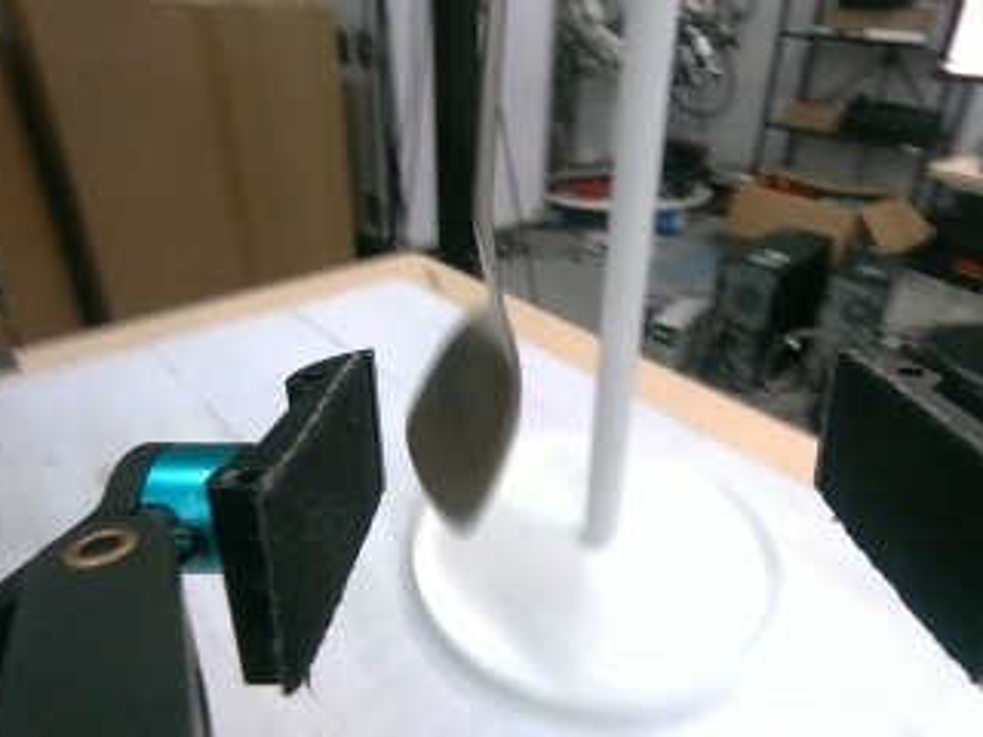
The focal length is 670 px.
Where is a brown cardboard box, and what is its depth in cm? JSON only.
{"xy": [188, 84], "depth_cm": 170.3}
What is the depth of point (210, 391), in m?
0.523
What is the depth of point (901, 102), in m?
2.962
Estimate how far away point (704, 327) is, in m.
1.994
